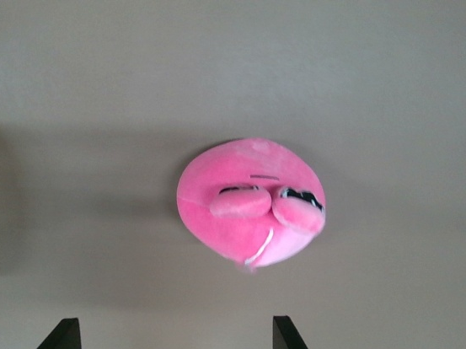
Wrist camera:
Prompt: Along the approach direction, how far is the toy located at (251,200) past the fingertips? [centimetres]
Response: Close to 16.6 centimetres.

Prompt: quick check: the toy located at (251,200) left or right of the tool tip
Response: That's right.

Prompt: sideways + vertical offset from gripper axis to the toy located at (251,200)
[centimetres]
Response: It's 6.5 centimetres to the right and 4.4 centimetres up.

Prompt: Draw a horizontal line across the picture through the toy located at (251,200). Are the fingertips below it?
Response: Yes.

